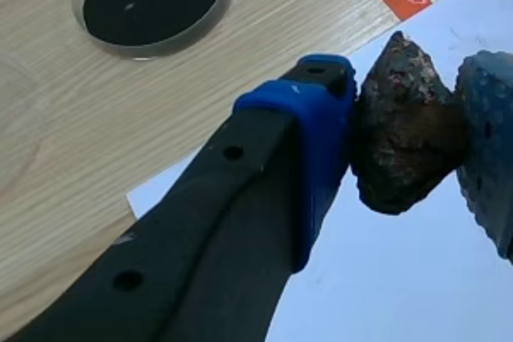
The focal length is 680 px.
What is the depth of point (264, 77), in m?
0.34
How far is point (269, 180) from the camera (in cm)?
10.5
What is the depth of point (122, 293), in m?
0.07
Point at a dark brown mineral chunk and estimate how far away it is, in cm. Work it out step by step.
Location: (409, 117)
Edges: (353, 166), (443, 84)
Apparent span = √((443 − 353)² + (166 − 84)²) = 122 px
Actual span ≈ 2.7 cm
Distance = focal length × actual span ÷ apparent span = 680 × 2.7 ÷ 122 = 15.0 cm
